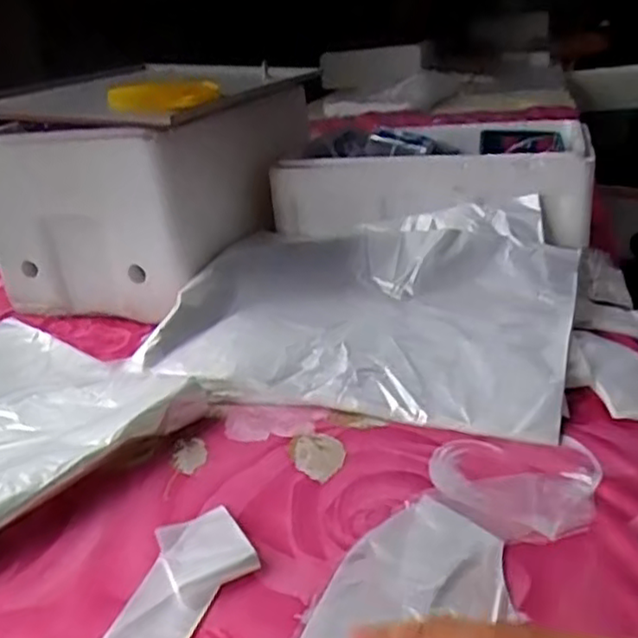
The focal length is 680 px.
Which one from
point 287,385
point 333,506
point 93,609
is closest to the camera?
point 93,609

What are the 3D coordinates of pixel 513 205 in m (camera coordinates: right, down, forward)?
(0.222, -0.130, 0.777)

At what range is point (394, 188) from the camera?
31.71 inches

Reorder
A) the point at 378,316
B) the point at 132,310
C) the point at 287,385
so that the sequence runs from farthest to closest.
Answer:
the point at 132,310 > the point at 378,316 > the point at 287,385

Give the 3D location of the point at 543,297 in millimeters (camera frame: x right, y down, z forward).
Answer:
(236, -22, 716)

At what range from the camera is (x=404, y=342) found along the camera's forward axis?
66.2cm

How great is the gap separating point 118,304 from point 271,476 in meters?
0.361

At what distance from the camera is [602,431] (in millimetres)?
557

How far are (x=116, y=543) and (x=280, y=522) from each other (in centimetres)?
11.8

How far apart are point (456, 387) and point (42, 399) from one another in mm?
392

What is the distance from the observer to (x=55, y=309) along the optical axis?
33.30 inches

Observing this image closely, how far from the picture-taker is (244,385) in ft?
2.093

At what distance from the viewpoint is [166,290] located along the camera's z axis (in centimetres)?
78.5

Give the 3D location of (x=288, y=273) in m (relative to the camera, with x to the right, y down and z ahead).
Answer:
(-0.034, -0.051, 0.761)

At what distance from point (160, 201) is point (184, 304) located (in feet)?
0.392

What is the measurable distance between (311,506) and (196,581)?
0.347ft

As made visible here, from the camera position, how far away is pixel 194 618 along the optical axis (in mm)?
427

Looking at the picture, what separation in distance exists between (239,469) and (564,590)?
0.854ft

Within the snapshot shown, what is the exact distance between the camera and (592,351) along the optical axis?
653 millimetres

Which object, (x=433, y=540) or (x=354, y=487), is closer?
(x=433, y=540)

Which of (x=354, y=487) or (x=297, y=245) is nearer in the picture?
(x=354, y=487)

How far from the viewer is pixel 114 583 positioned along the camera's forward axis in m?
0.456

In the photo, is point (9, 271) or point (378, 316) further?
point (9, 271)
